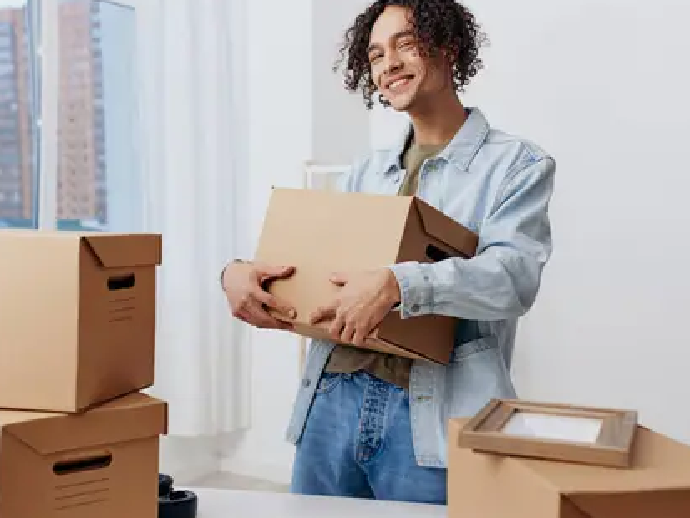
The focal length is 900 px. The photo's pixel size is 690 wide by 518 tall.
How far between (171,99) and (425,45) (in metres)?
1.70

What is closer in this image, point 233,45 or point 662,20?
point 662,20

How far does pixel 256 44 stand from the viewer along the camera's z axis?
337 centimetres

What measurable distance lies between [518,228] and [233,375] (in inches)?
84.8

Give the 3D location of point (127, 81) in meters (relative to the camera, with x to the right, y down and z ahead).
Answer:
(-0.76, -0.62, 3.12)

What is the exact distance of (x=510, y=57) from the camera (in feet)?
10.2

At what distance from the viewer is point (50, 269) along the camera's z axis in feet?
3.32

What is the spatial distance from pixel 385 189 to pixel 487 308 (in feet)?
1.29

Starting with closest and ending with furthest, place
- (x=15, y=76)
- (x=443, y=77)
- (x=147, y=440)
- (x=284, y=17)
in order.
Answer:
(x=147, y=440)
(x=443, y=77)
(x=15, y=76)
(x=284, y=17)

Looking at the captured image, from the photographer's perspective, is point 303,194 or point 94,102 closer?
point 303,194

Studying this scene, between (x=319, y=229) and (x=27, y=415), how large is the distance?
19.3 inches

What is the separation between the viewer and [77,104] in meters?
2.97

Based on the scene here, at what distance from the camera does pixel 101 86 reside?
10.0 ft

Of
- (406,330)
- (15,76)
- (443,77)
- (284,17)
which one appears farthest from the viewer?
(284,17)

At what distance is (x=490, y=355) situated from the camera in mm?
1406

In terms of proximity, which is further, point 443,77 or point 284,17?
point 284,17

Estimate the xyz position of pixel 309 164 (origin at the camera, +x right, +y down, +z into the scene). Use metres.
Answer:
(-0.13, -0.34, 3.25)

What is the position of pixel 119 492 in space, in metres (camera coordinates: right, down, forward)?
(-0.27, 0.28, 1.06)

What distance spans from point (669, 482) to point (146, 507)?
62 centimetres

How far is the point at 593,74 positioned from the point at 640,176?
1.20ft

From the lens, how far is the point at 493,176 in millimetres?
1472

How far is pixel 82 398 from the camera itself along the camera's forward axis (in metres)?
1.02

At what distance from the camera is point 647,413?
9.33 feet
